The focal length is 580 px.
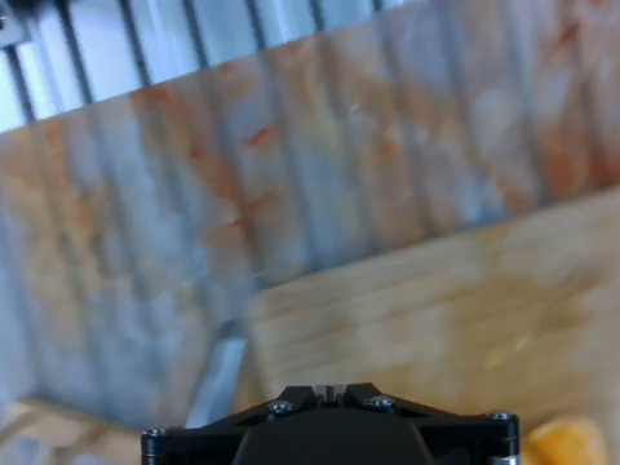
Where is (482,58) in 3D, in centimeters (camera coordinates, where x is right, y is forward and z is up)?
(11.2, 37.8, 11.3)

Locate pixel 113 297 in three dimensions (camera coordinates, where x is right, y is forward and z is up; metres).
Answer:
(-0.131, 0.396, -0.044)

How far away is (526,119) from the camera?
0.380 meters

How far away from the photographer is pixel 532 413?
37.8 centimetres

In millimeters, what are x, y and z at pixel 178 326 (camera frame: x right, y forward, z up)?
(-88, 396, -63)

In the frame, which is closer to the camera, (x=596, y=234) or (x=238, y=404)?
(x=596, y=234)

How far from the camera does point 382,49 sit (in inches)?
14.92

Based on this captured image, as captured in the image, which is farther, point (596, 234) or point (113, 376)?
point (113, 376)

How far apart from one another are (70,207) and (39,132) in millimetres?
52

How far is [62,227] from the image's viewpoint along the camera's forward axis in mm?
394

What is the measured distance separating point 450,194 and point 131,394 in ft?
0.831

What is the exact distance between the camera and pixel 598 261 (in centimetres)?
37.1

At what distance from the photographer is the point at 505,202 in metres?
0.384

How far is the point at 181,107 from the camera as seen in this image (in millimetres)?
386

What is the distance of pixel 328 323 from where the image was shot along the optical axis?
378mm

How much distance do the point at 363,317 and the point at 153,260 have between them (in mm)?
145

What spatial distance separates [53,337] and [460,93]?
31.5 centimetres

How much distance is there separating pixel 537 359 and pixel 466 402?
54 millimetres

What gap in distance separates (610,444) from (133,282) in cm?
33.5

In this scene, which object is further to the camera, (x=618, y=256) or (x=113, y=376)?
(x=113, y=376)

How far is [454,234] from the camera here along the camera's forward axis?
386 mm
